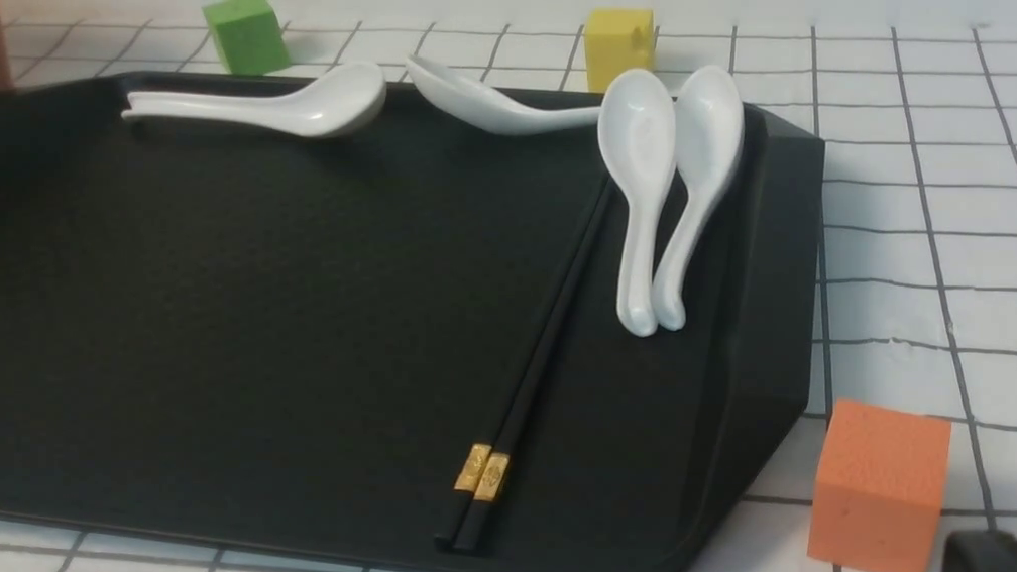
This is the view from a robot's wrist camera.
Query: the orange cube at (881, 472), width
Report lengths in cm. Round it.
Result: 3 centimetres
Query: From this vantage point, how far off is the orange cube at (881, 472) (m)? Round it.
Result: 0.27 metres
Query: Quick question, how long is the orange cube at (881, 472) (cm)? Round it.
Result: 5 centimetres
